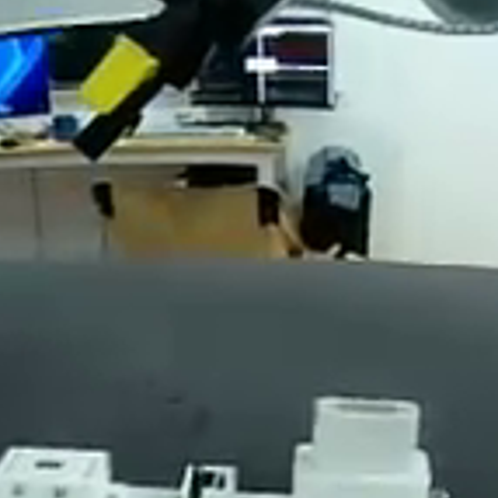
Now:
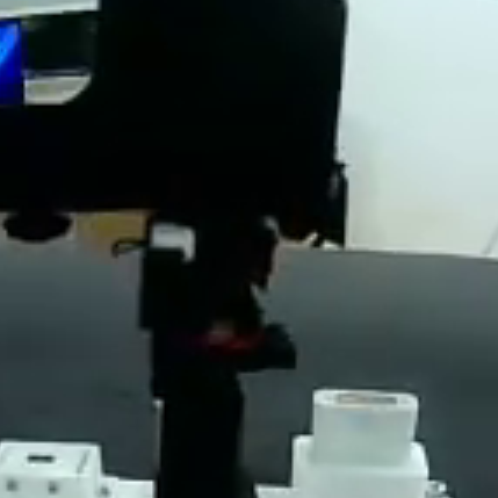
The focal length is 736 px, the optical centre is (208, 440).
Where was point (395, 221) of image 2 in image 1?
[418, 232]
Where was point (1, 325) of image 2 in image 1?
[17, 334]
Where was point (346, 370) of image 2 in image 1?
[353, 379]
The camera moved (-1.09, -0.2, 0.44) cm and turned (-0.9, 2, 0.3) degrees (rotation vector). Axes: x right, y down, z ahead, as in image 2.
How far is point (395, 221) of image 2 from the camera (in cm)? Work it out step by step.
Match in image 1: (418, 232)
Lens distortion: too large to triangulate
Depth by eye ≈ 303.0 cm
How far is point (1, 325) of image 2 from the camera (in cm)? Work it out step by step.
Match in image 1: (17, 334)
Lens distortion: too large to triangulate
Depth by eye ≈ 58.2 cm
